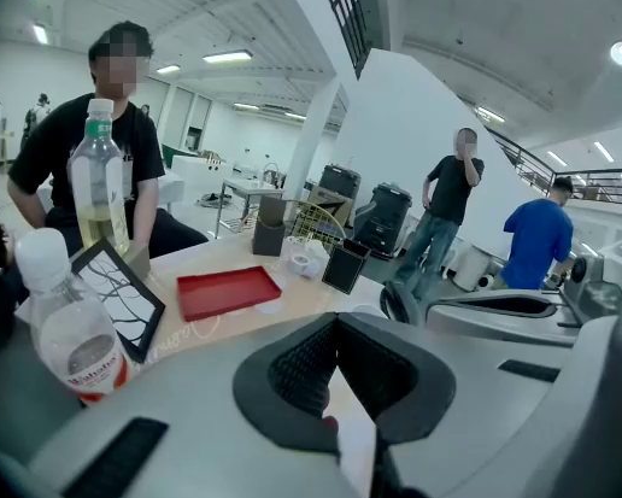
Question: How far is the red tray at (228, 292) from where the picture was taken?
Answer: 361 mm.

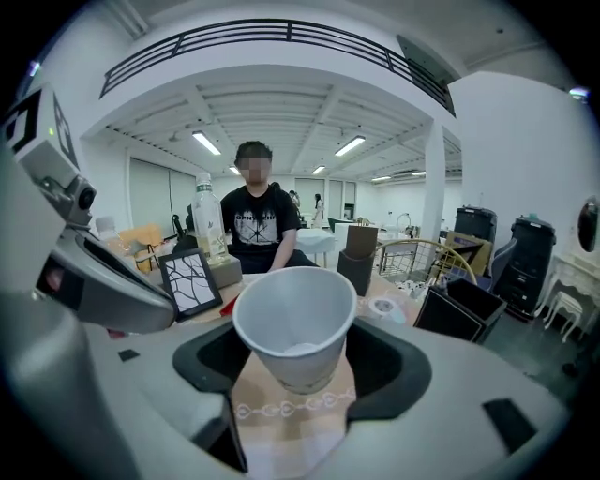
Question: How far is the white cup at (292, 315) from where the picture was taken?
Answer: 118 mm.

